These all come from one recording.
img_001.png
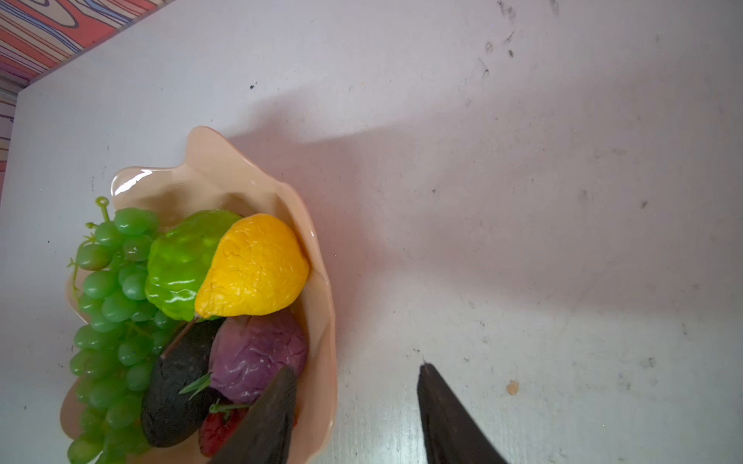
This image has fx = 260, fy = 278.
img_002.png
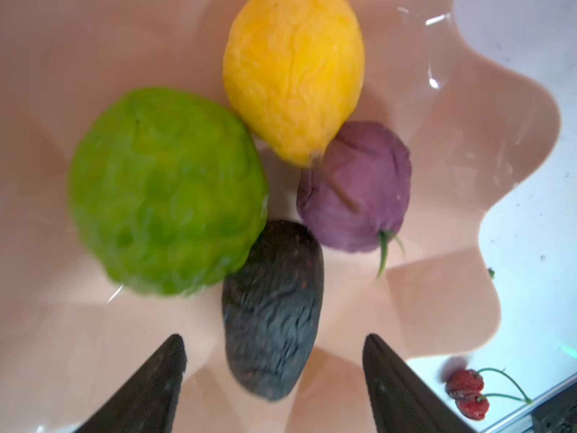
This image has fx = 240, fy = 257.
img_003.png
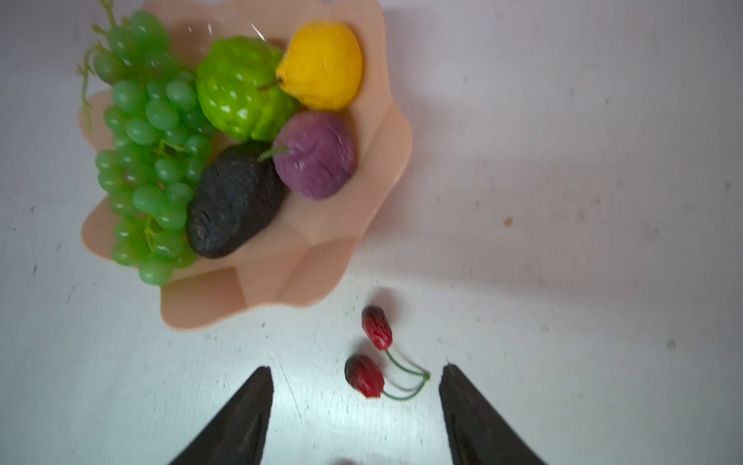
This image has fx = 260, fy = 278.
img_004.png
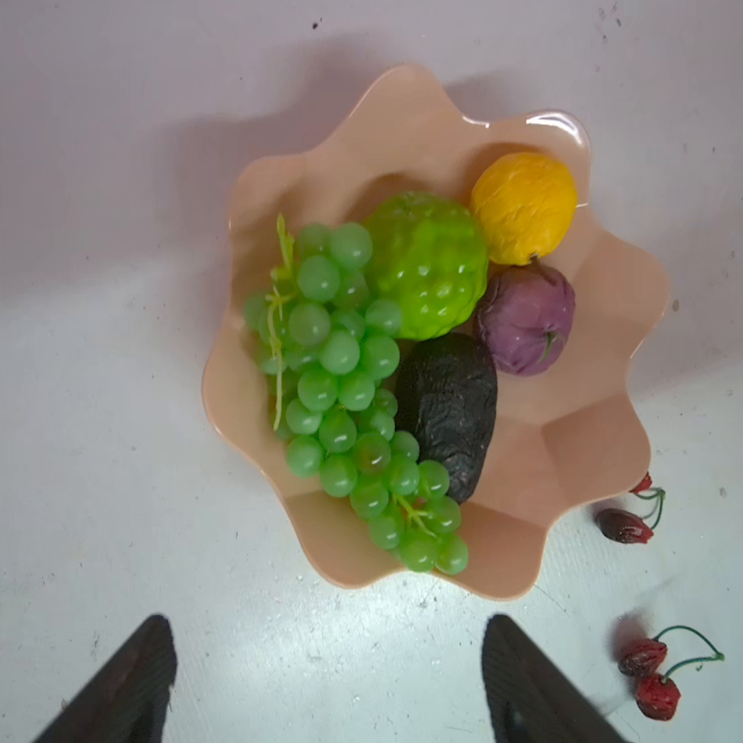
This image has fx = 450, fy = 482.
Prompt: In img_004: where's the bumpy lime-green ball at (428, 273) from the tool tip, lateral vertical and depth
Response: Right 5.2 centimetres / up 3.8 centimetres / forward 15.3 centimetres.

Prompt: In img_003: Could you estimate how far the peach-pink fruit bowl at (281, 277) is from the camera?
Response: 18.4 centimetres.

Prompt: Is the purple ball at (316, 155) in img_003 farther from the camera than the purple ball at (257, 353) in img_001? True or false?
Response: True.

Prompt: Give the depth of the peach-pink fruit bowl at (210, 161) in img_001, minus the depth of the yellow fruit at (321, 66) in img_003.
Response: 3.2 centimetres.

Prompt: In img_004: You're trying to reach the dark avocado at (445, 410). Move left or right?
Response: Right.

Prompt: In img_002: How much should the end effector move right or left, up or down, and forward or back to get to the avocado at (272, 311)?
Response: Right 0.1 centimetres / up 0.2 centimetres / forward 1.8 centimetres.

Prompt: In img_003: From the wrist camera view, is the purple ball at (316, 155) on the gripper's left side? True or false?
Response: True.

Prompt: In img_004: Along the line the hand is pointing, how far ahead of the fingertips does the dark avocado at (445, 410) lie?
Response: 14.3 centimetres.

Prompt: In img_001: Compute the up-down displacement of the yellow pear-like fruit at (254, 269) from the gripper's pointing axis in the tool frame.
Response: Up 1.3 centimetres.

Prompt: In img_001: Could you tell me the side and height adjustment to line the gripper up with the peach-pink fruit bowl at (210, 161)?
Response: Left 10.8 centimetres / up 4.4 centimetres.

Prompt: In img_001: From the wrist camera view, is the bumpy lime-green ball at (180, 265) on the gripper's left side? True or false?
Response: True.

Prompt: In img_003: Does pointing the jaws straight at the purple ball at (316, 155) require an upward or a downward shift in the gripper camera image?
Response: Up.

